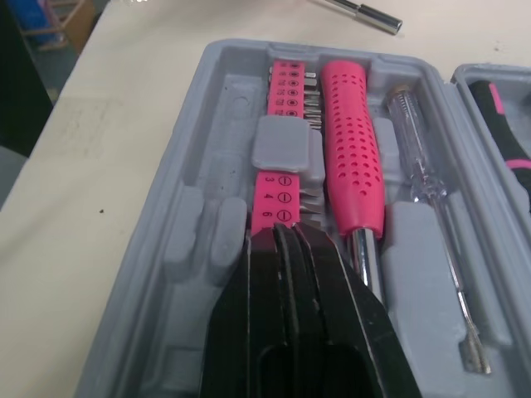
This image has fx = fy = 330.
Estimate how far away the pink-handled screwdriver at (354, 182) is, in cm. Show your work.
True span ≈ 2.0 cm
Opposite edges: (327, 184), (382, 180)
Apparent span = √((382 - 327)² + (184 - 180)²) = 55 px
Distance = focal length × true span / apparent span = 330 × 2.0 / 55 = 12.0 cm
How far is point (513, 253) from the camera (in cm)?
10.5
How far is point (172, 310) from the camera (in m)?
0.096
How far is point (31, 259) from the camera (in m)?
0.114
